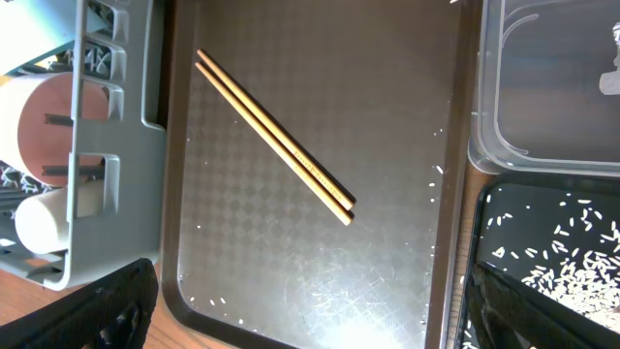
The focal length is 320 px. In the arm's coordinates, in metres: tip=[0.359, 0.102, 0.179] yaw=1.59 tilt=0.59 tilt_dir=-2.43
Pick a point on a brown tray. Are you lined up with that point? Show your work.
Brown tray: pixel (281, 277)
Going straight down, the gripper lands at: (394, 217)
Offset right in the image ≈ -0.109 m
Offset up in the image ≈ -0.065 m
Image right, in the arm's axes = (cos(yaw), sin(yaw)) = (cos(1.59), sin(1.59)) = (-0.019, 1.000)
Image up, in the arm's axes = (-sin(yaw), cos(yaw)) = (-1.000, -0.019)
Move = offset right · image right + offset up · image up = -0.109 · (-0.019, 1.000) + (-0.065) · (-1.000, -0.019) = (0.067, -0.108) m
Goal = tip + move = (0.359, 0.102) + (0.067, -0.108) = (0.426, -0.006) m
Length of the move = √(0.067² + (-0.108)²) = 0.127 m
Lined up (within 0.02 m)? 0.127 ≥ 0.02, so no
